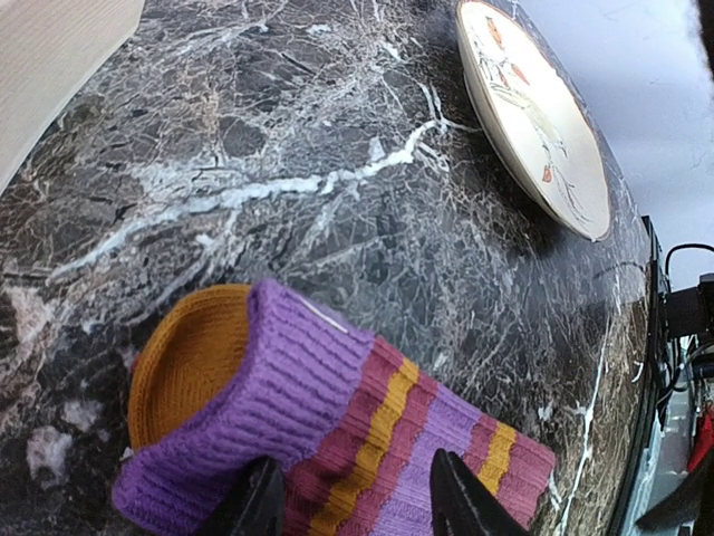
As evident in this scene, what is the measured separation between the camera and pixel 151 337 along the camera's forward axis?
87 mm

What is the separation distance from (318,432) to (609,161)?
1.685 ft

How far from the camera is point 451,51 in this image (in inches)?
8.79

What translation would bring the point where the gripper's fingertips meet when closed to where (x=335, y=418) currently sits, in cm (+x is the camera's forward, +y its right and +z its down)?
(0.8, -0.5, -1.2)

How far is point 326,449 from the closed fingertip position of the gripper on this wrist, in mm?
11

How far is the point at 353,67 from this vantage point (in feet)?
0.53

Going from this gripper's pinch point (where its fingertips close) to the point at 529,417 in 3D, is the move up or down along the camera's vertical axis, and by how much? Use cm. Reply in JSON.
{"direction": "down", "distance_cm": 2.5}

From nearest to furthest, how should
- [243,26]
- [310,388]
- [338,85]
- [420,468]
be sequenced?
[310,388], [420,468], [243,26], [338,85]

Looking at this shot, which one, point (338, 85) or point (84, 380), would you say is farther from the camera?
point (338, 85)

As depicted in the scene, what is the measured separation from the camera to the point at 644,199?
510 mm

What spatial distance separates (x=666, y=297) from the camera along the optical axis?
0.39 metres

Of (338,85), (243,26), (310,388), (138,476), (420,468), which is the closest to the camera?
(138,476)

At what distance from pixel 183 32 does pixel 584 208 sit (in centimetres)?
28.2

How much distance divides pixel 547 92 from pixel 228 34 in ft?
0.91

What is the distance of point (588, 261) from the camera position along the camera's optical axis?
0.880 ft

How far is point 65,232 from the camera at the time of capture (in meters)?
0.08

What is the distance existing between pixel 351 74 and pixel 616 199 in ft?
1.29

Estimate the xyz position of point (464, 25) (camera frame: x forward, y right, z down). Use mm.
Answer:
(188, 69, -144)

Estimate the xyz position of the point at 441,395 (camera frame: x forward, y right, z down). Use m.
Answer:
(0.124, 0.032, 0.043)

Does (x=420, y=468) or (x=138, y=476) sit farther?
(x=420, y=468)

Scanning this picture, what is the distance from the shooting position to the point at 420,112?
0.18m

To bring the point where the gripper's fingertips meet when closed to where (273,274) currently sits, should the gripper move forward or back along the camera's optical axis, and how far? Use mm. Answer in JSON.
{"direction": "forward", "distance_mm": 26}

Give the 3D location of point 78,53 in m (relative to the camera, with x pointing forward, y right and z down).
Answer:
(0.076, -0.074, -0.060)

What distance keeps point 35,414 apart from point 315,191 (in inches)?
4.39

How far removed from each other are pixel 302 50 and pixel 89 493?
175mm

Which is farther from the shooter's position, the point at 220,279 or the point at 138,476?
the point at 220,279

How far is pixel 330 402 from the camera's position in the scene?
9.6 centimetres
